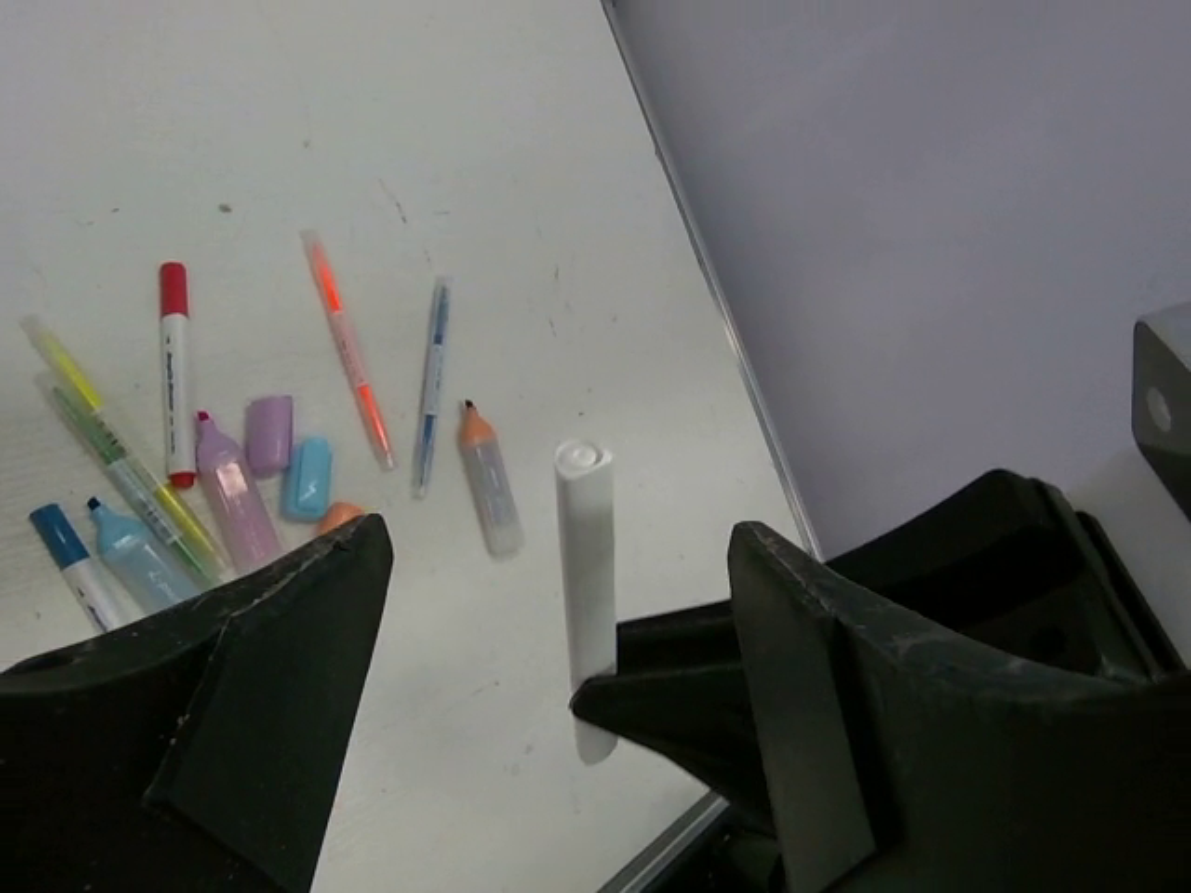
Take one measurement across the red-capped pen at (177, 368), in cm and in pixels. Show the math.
Real size ≈ 12.5 cm
Edges: (174, 261), (182, 489)
Size in the image = √((182 - 174)² + (489 - 261)²) = 228 px
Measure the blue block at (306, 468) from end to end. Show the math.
Real size ≈ 4.8 cm
Edges: (303, 524), (308, 438)
Size in the image = √((308 - 303)² + (524 - 438)²) = 86 px
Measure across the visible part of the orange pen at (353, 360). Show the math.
Real size ≈ 15.3 cm
Edges: (309, 233), (390, 467)
Size in the image = √((390 - 309)² + (467 - 233)²) = 248 px
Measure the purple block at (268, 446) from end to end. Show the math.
Real size ≈ 4.4 cm
Edges: (268, 397), (268, 477)
Size in the image = 477 - 397 = 80 px
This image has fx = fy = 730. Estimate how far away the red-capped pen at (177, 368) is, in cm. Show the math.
Depth = focal length × real size / size in the image = 730 × 12.5 / 228 = 40.0 cm
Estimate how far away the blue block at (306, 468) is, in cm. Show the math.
Depth = focal length × real size / size in the image = 730 × 4.8 / 86 = 40.7 cm
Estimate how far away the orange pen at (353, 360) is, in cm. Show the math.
Depth = focal length × real size / size in the image = 730 × 15.3 / 248 = 45.0 cm
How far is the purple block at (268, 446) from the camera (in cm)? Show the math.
Depth = focal length × real size / size in the image = 730 × 4.4 / 80 = 40.2 cm
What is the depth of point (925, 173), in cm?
56.2
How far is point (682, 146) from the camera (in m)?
0.708
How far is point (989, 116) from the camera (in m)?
0.520
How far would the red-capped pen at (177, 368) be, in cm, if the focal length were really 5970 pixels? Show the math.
Depth = focal length × real size / size in the image = 5970 × 12.5 / 228 = 327.3 cm
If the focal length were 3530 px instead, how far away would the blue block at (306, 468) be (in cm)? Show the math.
Depth = focal length × real size / size in the image = 3530 × 4.8 / 86 = 197.0 cm
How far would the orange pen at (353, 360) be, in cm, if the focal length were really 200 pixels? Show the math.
Depth = focal length × real size / size in the image = 200 × 15.3 / 248 = 12.3 cm
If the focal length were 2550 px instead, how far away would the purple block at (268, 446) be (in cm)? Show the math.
Depth = focal length × real size / size in the image = 2550 × 4.4 / 80 = 140.2 cm
